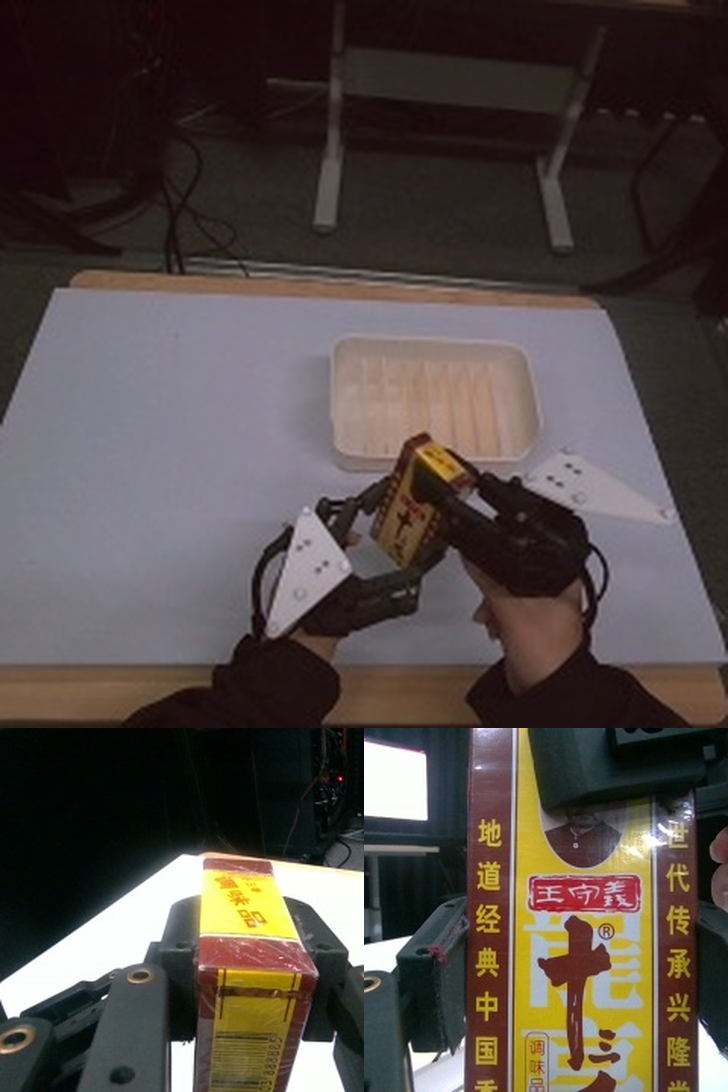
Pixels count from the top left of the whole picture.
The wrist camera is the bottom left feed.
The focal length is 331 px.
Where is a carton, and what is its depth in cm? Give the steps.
Location: (249, 956)
Edge pixels: (196, 973), (317, 975)
Apparent span = sqrt((317 - 196)**2 + (975 - 973)**2) = 121 px
True span ~ 2.5 cm
Distance = focal length * true span / apparent span = 331 * 2.5 / 121 = 6.8 cm
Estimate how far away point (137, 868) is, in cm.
141.5
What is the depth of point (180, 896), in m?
0.585
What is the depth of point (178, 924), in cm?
8.4
